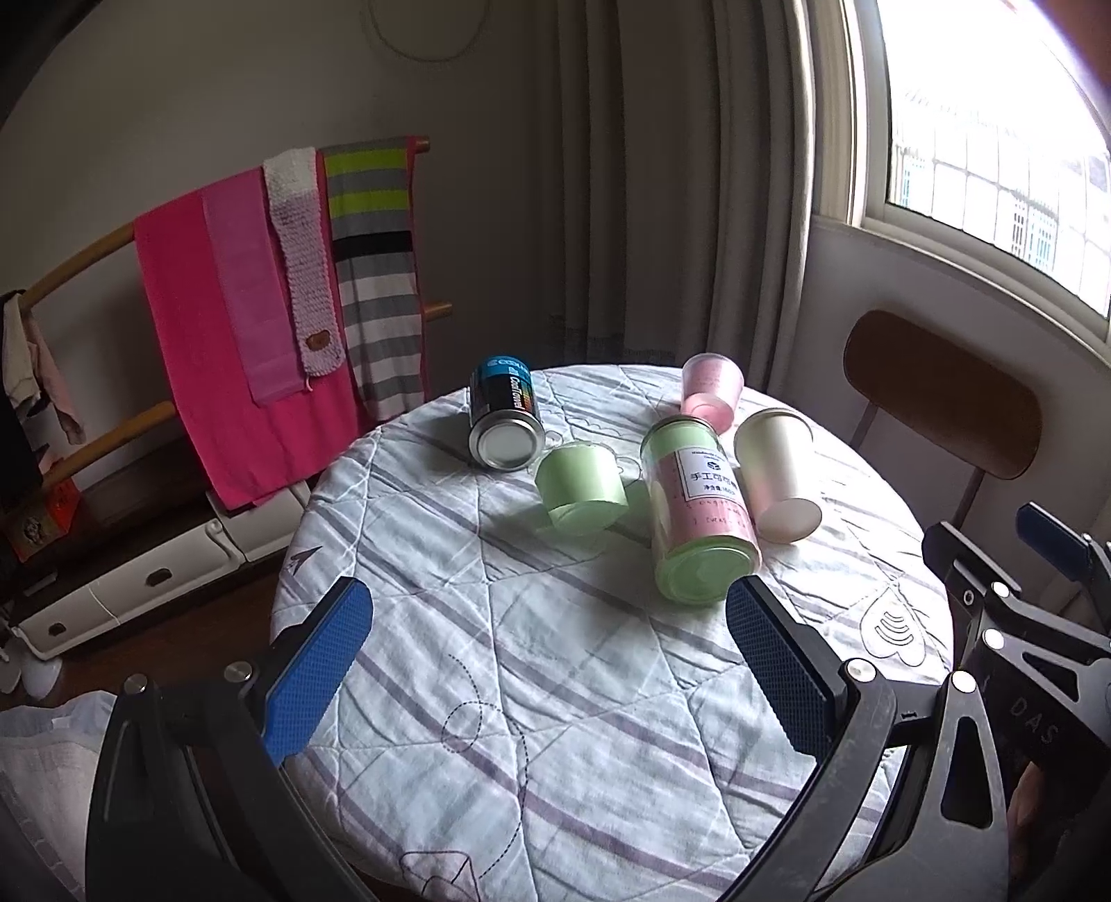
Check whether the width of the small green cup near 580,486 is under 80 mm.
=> yes
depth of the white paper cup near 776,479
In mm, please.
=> 275 mm
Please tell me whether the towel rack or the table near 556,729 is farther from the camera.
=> the towel rack
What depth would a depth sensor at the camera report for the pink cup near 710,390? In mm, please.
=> 376 mm
